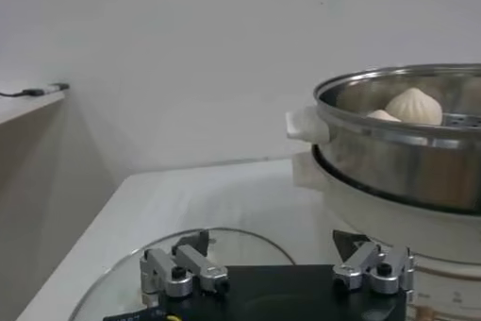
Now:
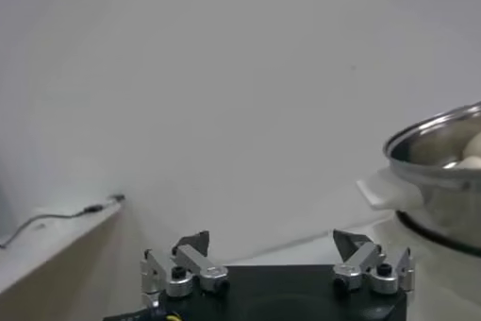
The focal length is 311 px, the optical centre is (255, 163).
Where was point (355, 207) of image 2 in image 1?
[292, 140]
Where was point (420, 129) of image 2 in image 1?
[351, 80]
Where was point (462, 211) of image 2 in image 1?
[352, 151]
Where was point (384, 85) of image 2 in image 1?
[345, 29]
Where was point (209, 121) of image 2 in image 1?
[168, 26]
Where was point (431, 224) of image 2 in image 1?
[331, 158]
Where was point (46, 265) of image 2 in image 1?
out of view
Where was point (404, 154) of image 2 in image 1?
[333, 99]
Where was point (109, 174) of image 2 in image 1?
[54, 59]
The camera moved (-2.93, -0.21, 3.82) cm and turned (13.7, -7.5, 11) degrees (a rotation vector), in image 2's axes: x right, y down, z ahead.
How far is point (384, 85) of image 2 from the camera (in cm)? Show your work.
In image 1: (345, 29)
Lens distortion: small
With the camera's turn undone = (345, 29) rotated by (-13.7, 7.5, -11) degrees = (362, 89)
Disparity in x = 362 - 384 = -22 px
Pixels from centre = 362 - 255 = 107 px
Depth = (focal length * move right - pixels from centre * move ahead) / disparity = (311 * (-2.93) - 107 * 3.82) / (-22) = (-911.23 - 408.74) / (-22) = -1319.97 / (-22) = 60.0 cm
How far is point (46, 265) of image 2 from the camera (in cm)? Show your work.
In image 1: out of view, so can't triangulate
Depth by eye ~ 72.3 cm
